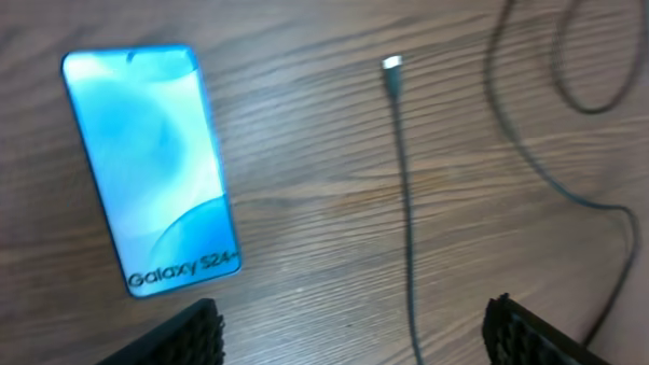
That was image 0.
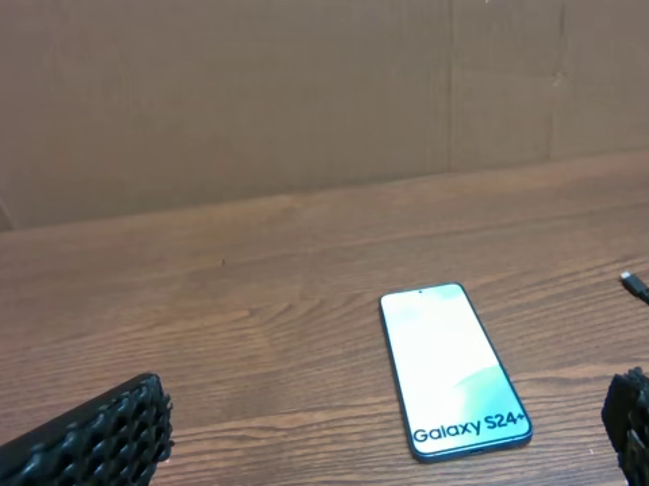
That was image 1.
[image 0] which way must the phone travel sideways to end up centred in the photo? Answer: Right
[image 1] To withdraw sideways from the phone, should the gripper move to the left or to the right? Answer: Left
